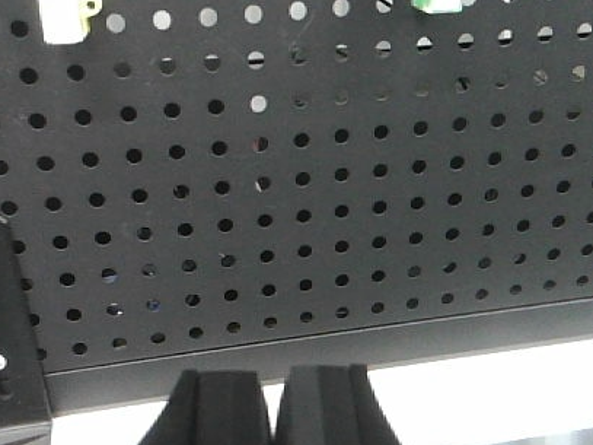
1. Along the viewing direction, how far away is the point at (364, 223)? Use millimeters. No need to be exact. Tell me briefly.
Approximately 290 mm.
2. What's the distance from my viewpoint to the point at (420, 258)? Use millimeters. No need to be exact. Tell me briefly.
Depth: 302 mm.
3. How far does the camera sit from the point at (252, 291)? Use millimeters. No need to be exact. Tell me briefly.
291 mm, roughly.
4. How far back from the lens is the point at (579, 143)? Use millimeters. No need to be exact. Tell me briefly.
Estimated at 296 mm.
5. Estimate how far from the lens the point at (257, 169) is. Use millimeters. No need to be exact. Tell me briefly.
Roughly 271 mm.
